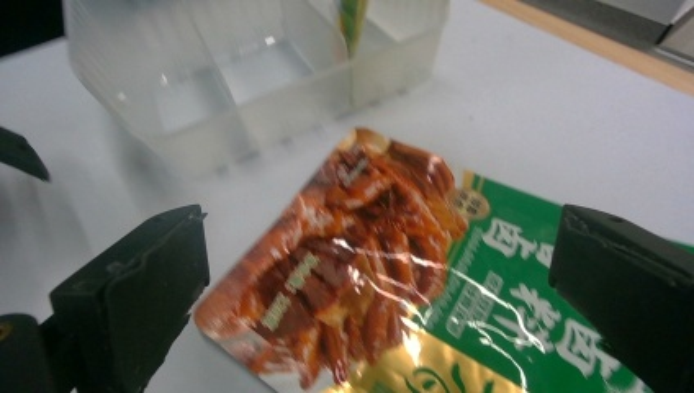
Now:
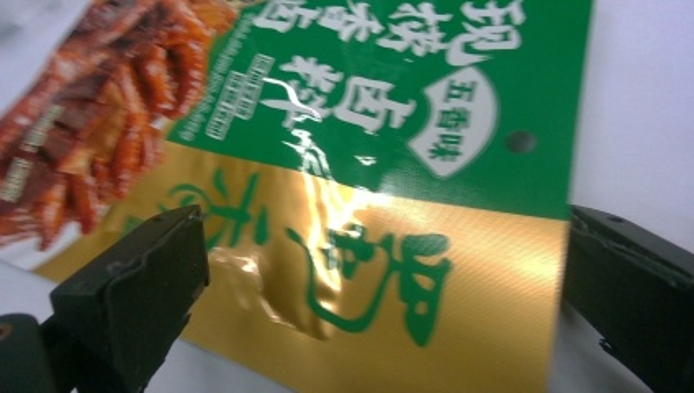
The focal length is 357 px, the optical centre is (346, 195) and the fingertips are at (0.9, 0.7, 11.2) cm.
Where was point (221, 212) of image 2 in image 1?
out of view
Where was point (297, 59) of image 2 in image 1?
[522, 288]
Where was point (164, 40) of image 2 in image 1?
[404, 226]
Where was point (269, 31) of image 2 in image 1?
[496, 252]
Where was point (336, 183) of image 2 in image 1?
out of view
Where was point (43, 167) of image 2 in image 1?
[302, 309]
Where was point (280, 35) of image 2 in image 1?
[506, 258]
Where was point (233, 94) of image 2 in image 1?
[469, 300]
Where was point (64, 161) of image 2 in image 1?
[322, 311]
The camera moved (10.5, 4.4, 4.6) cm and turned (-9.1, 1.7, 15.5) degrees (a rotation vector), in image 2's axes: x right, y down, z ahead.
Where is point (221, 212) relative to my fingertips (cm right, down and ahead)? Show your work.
Match in image 1: out of view, so can't triangulate
Depth by eye: about 11.8 cm
Right of the camera = (x - centre x) * depth / focal length = (221 - 346) * 11.8 / 357 = -4.1 cm
Down from the camera = (y - centre y) * depth / focal length = (212 - 195) * 11.8 / 357 = 0.6 cm
From the fingertips = (right, down, depth) - fingertips = (-4.1, 0.6, 11.8) - (0.9, 0.7, 11.2) = (-5.0, -0.1, 0.6) cm
Would the fingertips close on that exact spot? no
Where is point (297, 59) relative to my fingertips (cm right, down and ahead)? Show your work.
Match in image 1: (522, 288)
Lens distortion: small
Corrected for the turn = (522, 288) rotated by (9.1, -1.7, -15.5) degrees = (516, 182)
Shift in x = 516 - 297 = 219 px
Pixels from centre = 516 - 346 = 170 px
Depth = (focal length * move right - pixels from centre * move ahead) / shift = (357 * 10.5 - 170 * 4.6) / 219 = (3748.5 - 782) / 219 = 2966.5 / 219 = 13.5 cm
Right of the camera = (x - centre x) * depth / focal length = (297 - 346) * 13.5 / 357 = -1.9 cm
Down from the camera = (y - centre y) * depth / focal length = (59 - 195) * 13.5 / 357 = -5.1 cm
From the fingertips = (right, down, depth) - fingertips = (-1.9, -5.1, 13.5) - (0.9, 0.7, 11.2) = (-2.8, -5.8, 2.3) cm
Would the fingertips close on that exact spot? no
